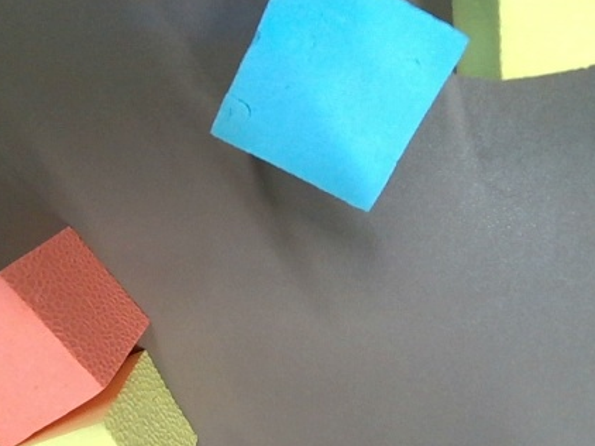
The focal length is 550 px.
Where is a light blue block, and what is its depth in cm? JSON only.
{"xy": [344, 68], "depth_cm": 16.6}
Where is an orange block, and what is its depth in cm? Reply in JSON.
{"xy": [34, 343], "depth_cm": 20.8}
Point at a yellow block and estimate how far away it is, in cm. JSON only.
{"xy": [544, 7], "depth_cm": 15.4}
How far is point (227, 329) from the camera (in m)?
0.267
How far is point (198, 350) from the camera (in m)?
0.272
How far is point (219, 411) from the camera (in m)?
0.285
